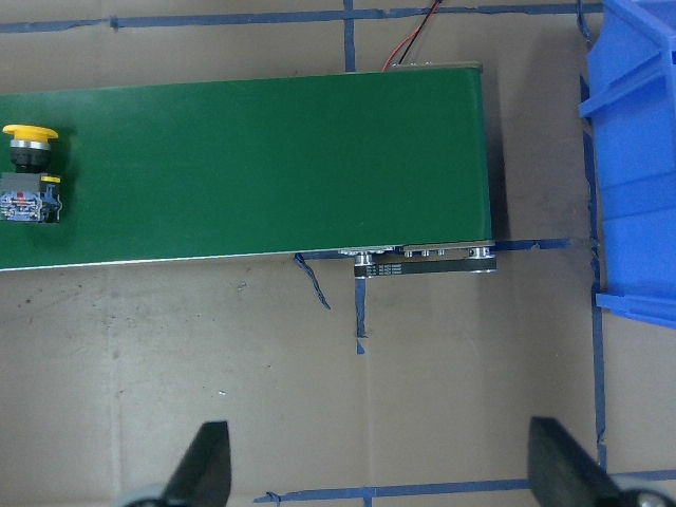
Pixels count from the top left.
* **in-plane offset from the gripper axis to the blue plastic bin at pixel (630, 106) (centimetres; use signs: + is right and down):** [23.8, -15.5]
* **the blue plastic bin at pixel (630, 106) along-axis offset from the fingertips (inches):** 11.1
